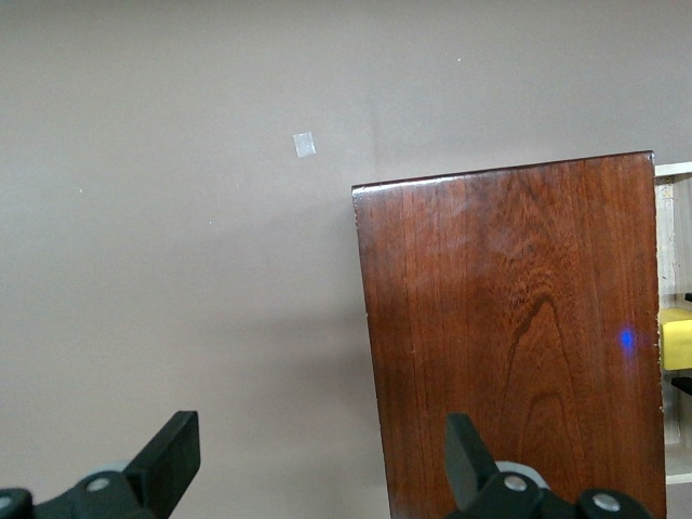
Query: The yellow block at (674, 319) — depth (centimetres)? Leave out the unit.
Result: 41.5
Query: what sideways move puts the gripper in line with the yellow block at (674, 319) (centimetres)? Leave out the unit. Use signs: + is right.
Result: 33.4
